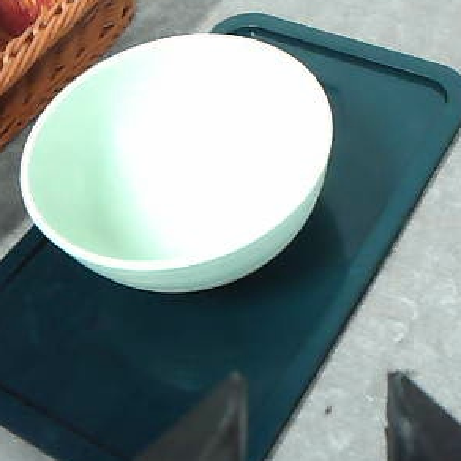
How wide is the bowl at pixel x=171, y=166, so I know how far to open the claw?
I'd say 13.0 centimeters.
how far away is the bowl at pixel x=171, y=166 from the camera in this shot
35.8 centimeters from the camera.
